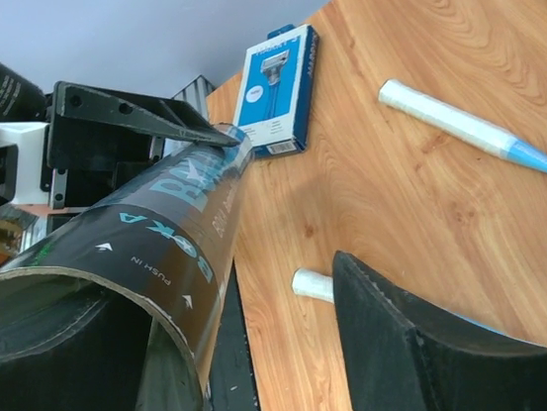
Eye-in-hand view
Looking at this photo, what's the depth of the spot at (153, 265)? 0.107m
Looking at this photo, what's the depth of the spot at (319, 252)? 0.498m
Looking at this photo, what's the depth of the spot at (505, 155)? 0.404m
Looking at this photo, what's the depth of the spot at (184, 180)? 0.193m
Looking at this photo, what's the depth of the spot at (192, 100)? 0.772m
